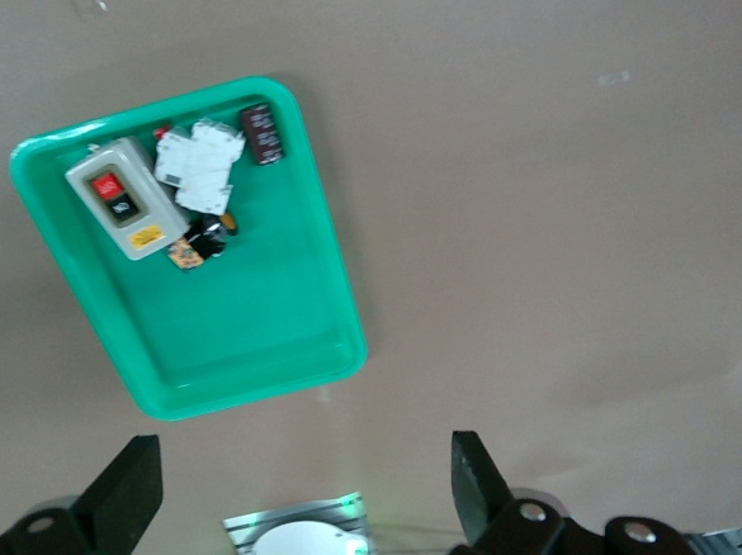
Operator: How far away from the fingertips is the green tray at (249, 327)?
A) 25.2 cm
B) 39.4 cm
C) 61.5 cm
D) 16.2 cm
Robot: B)
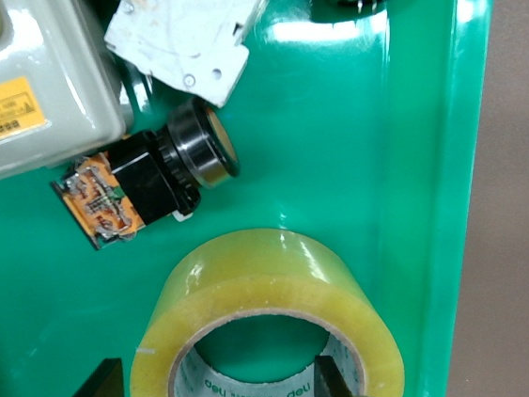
Operator: How far away from the fingertips is the tape at (269, 274)?
A) 12.3 cm
B) 5.9 cm
Robot: B)
